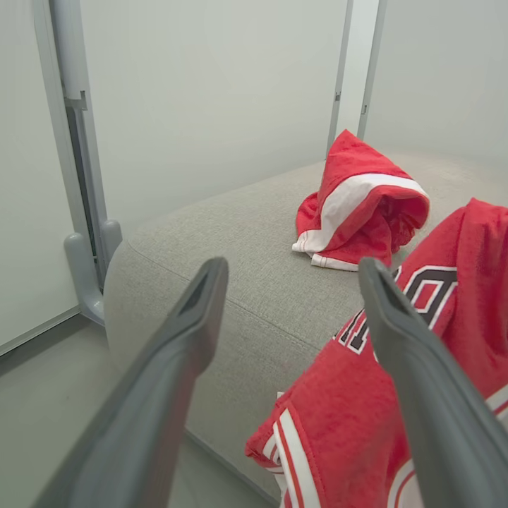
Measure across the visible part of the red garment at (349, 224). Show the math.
True size ≈ 14.0 cm
Edges: (321, 265), (392, 163)
Size in the image = √((392 − 321)² + (265 − 163)²) = 124 px
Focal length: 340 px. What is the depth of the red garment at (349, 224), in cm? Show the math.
Distance from the camera = focal length × true size ÷ size in the image = 340 × 14.0 ÷ 124 = 38.4 cm
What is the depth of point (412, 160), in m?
0.922
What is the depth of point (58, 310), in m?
0.679
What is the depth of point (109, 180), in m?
0.696
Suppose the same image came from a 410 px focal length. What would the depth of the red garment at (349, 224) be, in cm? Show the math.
Distance from the camera = focal length × true size ÷ size in the image = 410 × 14.0 ÷ 124 = 46.3 cm
